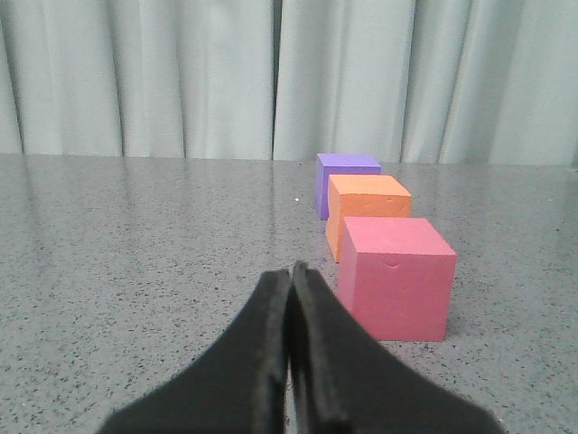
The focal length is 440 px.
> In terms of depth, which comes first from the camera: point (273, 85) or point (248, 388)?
point (248, 388)
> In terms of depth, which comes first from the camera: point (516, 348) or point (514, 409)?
point (514, 409)
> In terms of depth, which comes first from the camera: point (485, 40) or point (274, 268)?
point (274, 268)
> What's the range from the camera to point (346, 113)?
0.720 m
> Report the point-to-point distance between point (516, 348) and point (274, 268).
0.180 m
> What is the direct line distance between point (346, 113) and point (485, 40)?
0.234 m
